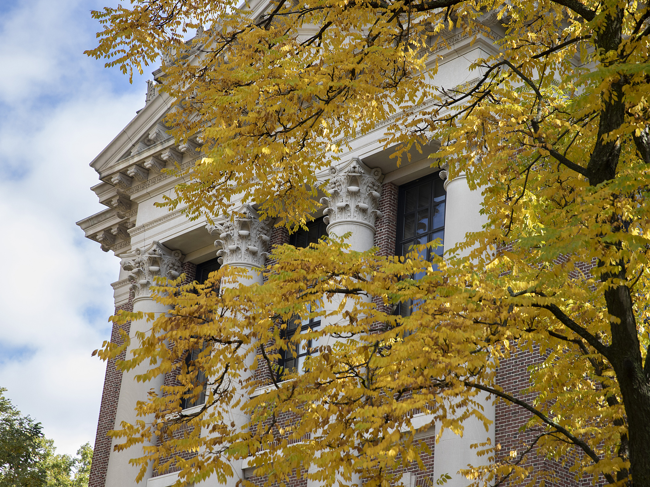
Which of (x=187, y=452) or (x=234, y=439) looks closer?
(x=234, y=439)

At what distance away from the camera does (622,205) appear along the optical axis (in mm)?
8230

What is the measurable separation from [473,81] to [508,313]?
254 inches

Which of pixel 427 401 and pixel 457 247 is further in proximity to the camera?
pixel 457 247

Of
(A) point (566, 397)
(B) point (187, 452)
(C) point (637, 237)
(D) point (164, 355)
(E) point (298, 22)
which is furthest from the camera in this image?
(B) point (187, 452)

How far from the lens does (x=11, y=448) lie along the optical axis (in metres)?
27.7

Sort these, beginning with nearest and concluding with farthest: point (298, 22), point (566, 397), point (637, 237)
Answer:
1. point (637, 237)
2. point (566, 397)
3. point (298, 22)

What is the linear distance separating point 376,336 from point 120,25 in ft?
22.1

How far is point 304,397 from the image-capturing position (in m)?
9.03

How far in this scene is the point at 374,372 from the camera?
30.6 feet

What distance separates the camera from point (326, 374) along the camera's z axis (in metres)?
9.32

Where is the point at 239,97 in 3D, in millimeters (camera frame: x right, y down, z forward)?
(-1103, -1880, 10037)

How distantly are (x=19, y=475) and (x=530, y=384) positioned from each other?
770 inches

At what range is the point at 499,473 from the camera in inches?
450

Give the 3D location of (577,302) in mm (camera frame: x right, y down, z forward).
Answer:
(3610, 848, 11124)

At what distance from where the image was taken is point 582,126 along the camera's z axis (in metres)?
11.5

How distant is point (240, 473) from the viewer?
21.3 meters

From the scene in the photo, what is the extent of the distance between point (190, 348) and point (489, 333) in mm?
3789

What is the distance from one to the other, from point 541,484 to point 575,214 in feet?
15.4

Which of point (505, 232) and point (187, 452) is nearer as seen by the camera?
point (505, 232)

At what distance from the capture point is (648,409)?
8.19m

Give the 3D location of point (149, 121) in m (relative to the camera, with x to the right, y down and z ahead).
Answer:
(-6.18, -4.29, 27.63)

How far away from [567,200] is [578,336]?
2036 millimetres
